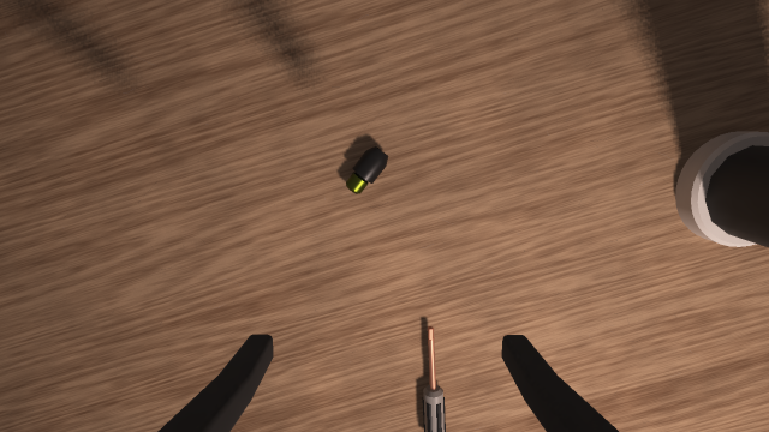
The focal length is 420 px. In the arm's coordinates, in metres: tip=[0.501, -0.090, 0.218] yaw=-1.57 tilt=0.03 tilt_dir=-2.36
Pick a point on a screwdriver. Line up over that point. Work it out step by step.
Screwdriver: pixel (433, 395)
Going straight down, the gripper lands at: (381, 236)
Gap right in the picture ≈ 0.044 m
Gap up in the picture ≈ -0.135 m
Picture right, in the arm's axes = (cos(yaw), sin(yaw)) = (cos(-1.57), sin(-1.57)) = (0.001, -1.000)
Picture up, in the arm's axes = (-sin(yaw), cos(yaw)) = (1.000, 0.001)
Move = gap right × picture right + gap up × picture up = 0.044 × (0.001, -1.000) + (-0.135) × (1.000, 0.001) = (-0.135, -0.044) m
Goal = tip + move = (0.501, -0.090) + (-0.135, -0.044) = (0.366, -0.134) m
Length of the move = √((-0.135)² + (-0.044)²) = 0.142 m
Lined up before the move (within 0.02 m)? 0.142 ≥ 0.02, so no
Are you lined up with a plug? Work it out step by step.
Plug: pixel (367, 169)
Going straight down, the gripper lands at: (381, 236)
Gap right in the picture ≈ -0.011 m
Gap up in the picture ≈ 0.057 m
Picture right, in the arm's axes = (cos(yaw), sin(yaw)) = (cos(-1.57), sin(-1.57)) = (0.001, -1.000)
Picture up, in the arm's axes = (-sin(yaw), cos(yaw)) = (1.000, 0.001)
Move = gap right × picture right + gap up × picture up = -0.011 × (0.001, -1.000) + 0.057 × (1.000, 0.001) = (0.057, 0.011) m
Goal = tip + move = (0.501, -0.090) + (0.057, 0.011) = (0.558, -0.079) m
Length of the move = √(0.057² + 0.011²) = 0.058 m
Lined up (within 0.02 m)? 0.058 ≥ 0.02, so no
